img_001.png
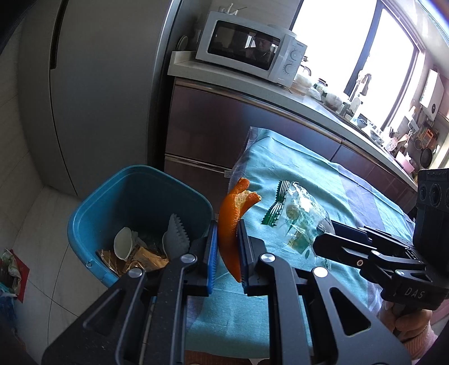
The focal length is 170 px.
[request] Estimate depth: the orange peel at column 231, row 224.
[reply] Approx. 11.5 centimeters
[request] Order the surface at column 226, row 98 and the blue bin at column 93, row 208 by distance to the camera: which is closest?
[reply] The blue bin at column 93, row 208
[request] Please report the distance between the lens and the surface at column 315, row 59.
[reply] Approx. 90.5 centimeters
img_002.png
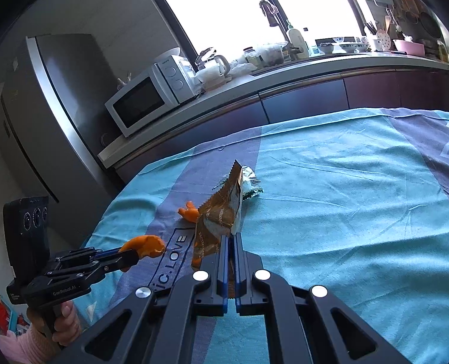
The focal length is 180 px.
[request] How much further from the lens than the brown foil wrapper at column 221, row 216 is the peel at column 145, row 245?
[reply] Approx. 2.5 centimeters
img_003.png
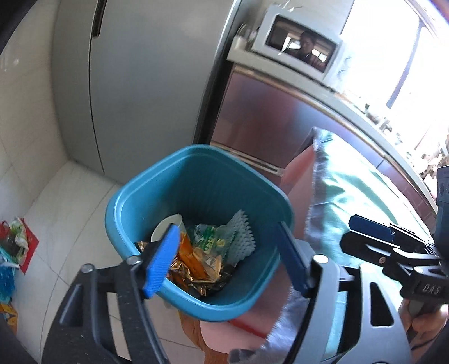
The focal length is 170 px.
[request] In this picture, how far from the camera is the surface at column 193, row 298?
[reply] Approx. 12.1 centimeters
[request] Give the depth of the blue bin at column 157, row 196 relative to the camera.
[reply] Approx. 24.4 centimeters
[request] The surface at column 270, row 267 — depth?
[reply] Approx. 16.6 centimeters
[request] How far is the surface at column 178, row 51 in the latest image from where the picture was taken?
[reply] Approx. 37.0 centimeters
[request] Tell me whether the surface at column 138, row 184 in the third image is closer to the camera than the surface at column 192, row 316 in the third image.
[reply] Nope
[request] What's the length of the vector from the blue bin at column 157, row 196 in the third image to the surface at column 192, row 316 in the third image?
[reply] Approx. 17.8 centimeters
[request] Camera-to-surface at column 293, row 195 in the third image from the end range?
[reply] Approx. 13.1 centimeters
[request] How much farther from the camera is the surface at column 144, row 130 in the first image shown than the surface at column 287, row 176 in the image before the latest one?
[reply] 28.8 centimeters
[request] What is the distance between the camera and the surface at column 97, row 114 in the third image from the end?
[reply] Approx. 45.4 centimeters
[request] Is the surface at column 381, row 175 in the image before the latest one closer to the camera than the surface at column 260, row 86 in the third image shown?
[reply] Yep
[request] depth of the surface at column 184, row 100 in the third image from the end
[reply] Approx. 54.3 centimeters
